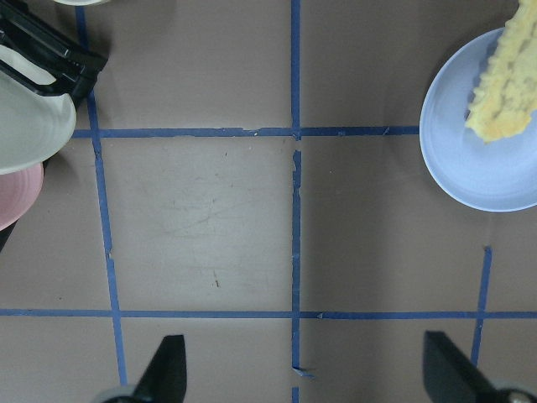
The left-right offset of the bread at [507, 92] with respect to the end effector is 24.5 cm right.
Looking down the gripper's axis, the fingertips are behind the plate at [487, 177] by 30.9 cm.
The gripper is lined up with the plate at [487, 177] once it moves 24.6 cm right and 5.5 cm up.
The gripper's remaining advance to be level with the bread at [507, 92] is 27.6 cm.
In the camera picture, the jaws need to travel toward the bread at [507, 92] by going up.
